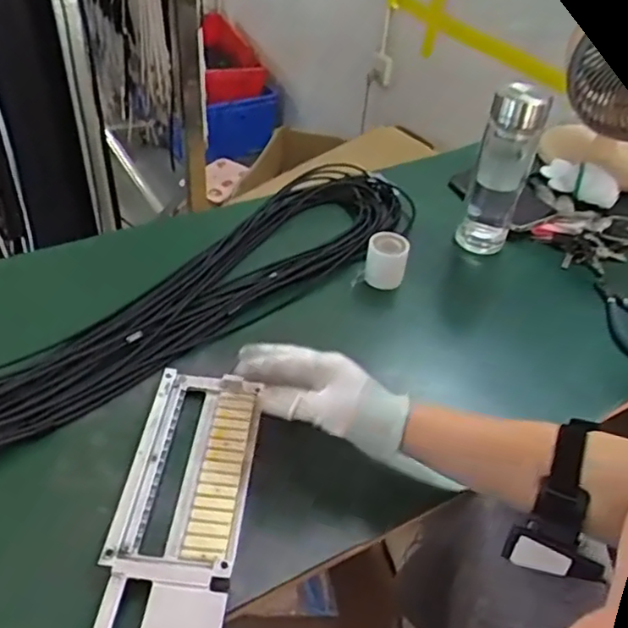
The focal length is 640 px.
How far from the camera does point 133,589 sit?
1.538 feet

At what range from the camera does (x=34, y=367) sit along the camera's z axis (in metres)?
0.602

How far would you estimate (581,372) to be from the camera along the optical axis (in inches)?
28.87

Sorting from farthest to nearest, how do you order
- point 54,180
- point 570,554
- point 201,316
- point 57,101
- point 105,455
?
point 54,180
point 57,101
point 201,316
point 105,455
point 570,554

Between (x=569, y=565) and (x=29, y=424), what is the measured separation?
1.529 ft

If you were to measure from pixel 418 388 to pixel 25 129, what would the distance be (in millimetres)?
778

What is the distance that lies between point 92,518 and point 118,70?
3.892 ft

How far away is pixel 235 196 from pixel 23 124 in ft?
2.341

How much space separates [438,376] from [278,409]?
26.6cm

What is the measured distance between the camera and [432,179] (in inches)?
42.13

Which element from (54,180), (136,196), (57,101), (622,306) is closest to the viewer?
(622,306)

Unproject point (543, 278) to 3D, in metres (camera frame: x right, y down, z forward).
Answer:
(0.296, -0.045, 0.822)

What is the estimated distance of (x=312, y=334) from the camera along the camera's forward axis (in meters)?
0.728

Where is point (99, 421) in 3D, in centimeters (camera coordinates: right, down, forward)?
(-19.6, 9.8, 58.2)

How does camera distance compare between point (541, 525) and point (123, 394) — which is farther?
point (123, 394)

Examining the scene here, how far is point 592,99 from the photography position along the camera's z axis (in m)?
0.917

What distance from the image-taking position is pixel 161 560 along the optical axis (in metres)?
0.491

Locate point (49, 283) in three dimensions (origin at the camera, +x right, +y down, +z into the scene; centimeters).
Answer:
(-30.2, -3.4, 72.8)

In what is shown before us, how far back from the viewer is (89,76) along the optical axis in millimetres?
943

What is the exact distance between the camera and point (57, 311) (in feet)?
2.430

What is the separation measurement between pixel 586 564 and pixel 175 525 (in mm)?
324

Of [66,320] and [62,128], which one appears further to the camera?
[62,128]

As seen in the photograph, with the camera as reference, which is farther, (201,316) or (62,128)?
(62,128)
